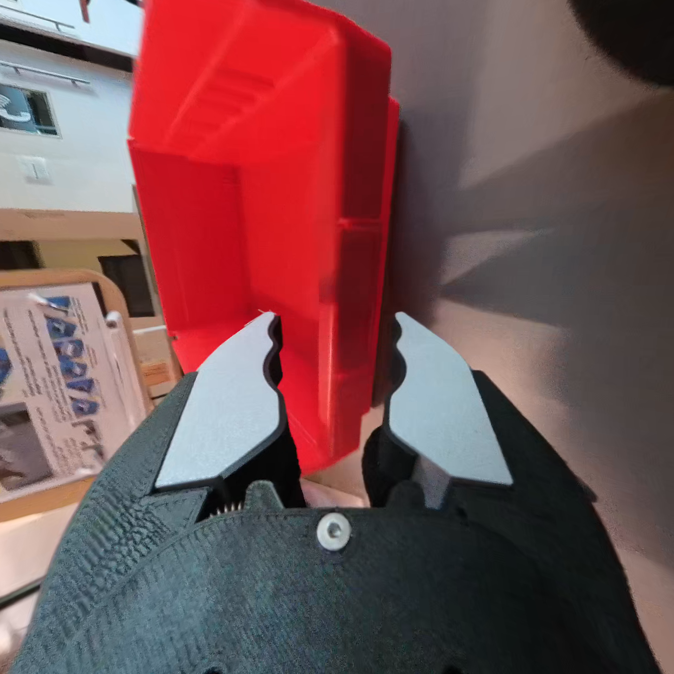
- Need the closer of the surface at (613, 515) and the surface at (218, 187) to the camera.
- The surface at (613, 515) is in front.
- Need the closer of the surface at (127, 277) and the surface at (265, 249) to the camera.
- The surface at (265, 249) is in front.
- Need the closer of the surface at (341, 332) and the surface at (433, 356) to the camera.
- The surface at (433, 356) is in front.
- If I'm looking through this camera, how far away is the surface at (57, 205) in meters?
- 3.33 m from the camera.
